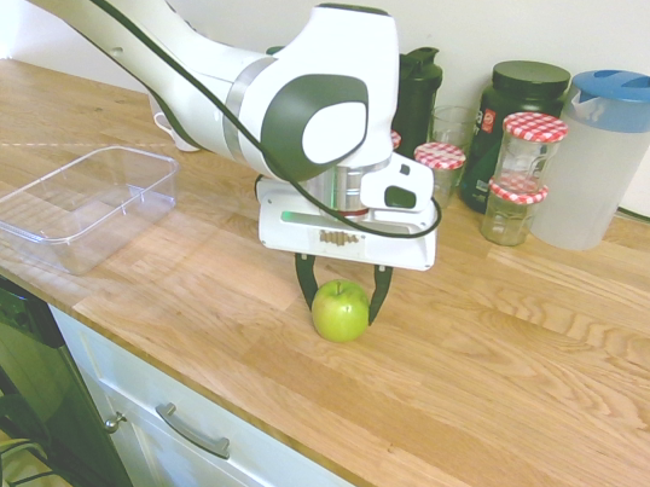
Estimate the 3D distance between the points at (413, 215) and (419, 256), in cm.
5.4
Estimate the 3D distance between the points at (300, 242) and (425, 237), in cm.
14.0
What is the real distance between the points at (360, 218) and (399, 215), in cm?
4.5
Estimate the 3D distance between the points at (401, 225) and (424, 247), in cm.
3.3
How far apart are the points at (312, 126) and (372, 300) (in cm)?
26.8
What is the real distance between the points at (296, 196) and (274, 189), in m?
0.027
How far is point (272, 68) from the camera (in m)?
0.362
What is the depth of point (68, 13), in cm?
29.3
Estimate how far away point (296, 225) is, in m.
0.528
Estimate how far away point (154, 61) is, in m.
0.376
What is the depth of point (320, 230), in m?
0.522
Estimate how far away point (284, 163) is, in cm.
36.6
